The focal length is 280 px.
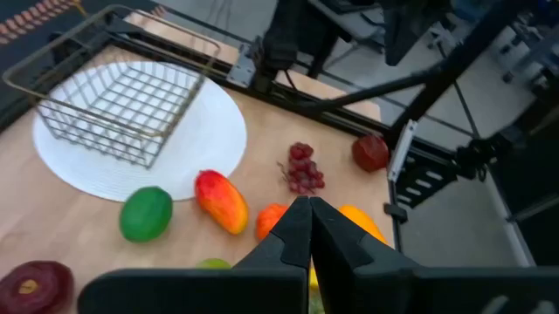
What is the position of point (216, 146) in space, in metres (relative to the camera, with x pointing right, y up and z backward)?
(-0.132, 0.027, -0.570)

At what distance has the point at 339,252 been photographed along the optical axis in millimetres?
65

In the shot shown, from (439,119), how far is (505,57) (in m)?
3.25

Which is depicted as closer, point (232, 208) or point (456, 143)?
point (232, 208)

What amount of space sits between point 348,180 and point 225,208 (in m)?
0.30

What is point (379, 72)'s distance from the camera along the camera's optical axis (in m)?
2.87

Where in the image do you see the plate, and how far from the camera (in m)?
[210,140], 0.574 m

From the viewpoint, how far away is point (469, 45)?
0.54 metres

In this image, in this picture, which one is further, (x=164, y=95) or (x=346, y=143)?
(x=346, y=143)

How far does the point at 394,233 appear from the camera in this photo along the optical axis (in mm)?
588

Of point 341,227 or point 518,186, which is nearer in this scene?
point 341,227

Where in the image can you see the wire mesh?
(123, 94)

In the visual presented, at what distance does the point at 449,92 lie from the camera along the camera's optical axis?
3130 millimetres

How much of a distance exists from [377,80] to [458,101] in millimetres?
1058

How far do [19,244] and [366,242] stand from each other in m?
0.48

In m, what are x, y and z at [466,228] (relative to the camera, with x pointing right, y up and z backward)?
(1.244, -0.467, -1.883)

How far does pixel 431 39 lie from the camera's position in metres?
3.91

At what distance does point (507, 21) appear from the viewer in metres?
0.50

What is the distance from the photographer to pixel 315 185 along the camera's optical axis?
0.56 meters
